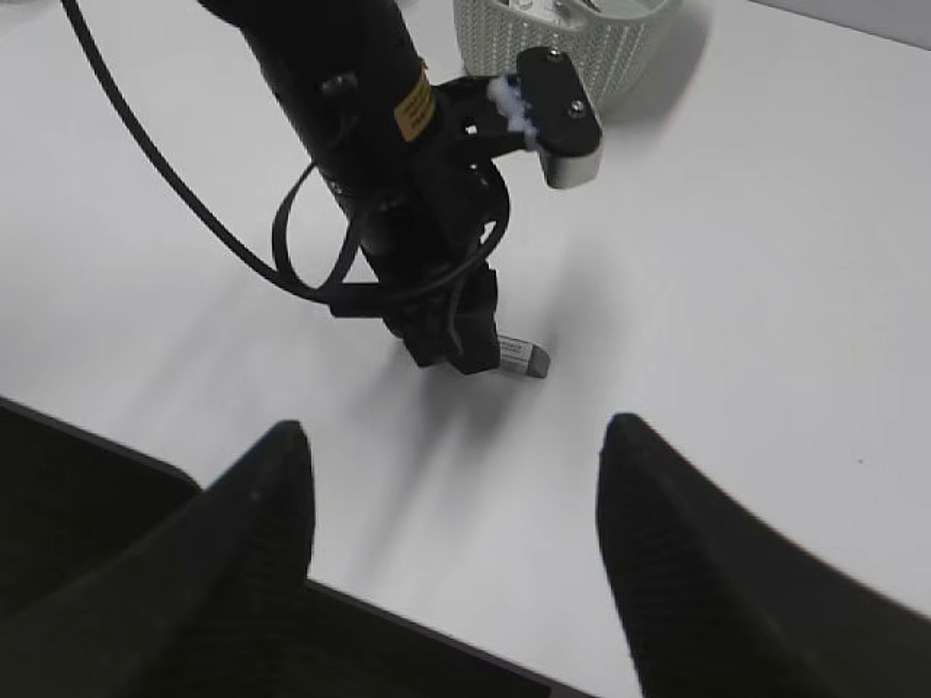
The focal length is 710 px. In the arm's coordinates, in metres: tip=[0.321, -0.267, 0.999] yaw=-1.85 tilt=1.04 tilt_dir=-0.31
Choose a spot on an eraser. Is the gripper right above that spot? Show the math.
Eraser: pixel (521, 358)
Going straight down, the gripper lands at: (427, 688)
Offset right in the picture ≈ 0.049 m
Offset up in the picture ≈ 0.156 m
Picture right, in the arm's axes = (cos(yaw), sin(yaw)) = (cos(-1.85), sin(-1.85)) = (-0.276, -0.961)
Picture up, in the arm's axes = (-sin(yaw), cos(yaw)) = (0.961, -0.276)
Move = offset right · picture right + offset up · picture up = 0.049 · (-0.276, -0.961) + 0.156 · (0.961, -0.276) = (0.136, -0.090) m
Target = tip + move = (0.321, -0.267) + (0.136, -0.090) = (0.457, -0.357) m
Length of the move = √(0.136² + (-0.090)²) = 0.163 m
Lined up (within 0.02 m)? 0.163 ≥ 0.02, so no
